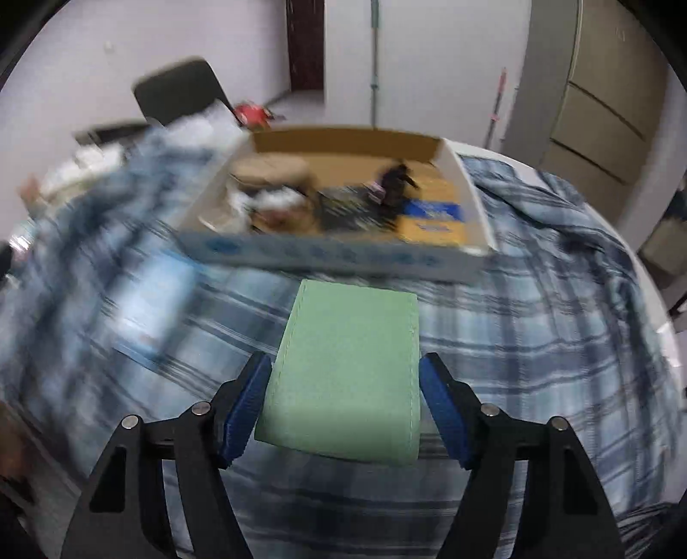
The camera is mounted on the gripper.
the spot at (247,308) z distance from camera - 17.5 cm
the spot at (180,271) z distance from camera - 16.2 cm
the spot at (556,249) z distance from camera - 21.4 cm
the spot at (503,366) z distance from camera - 15.0 cm
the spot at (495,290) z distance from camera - 18.8 cm
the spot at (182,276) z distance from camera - 16.2 cm
